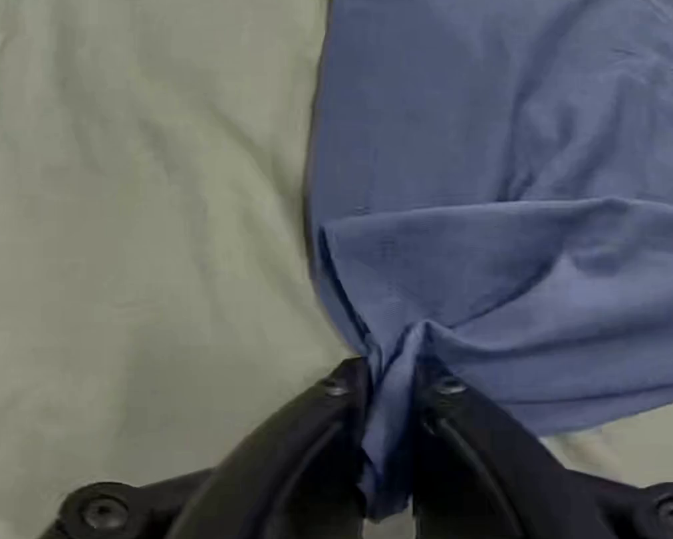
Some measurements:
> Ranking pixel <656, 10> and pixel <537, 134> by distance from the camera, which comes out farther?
pixel <656, 10>
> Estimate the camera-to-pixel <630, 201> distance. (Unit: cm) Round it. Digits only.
14
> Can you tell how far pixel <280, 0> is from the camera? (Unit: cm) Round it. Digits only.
18
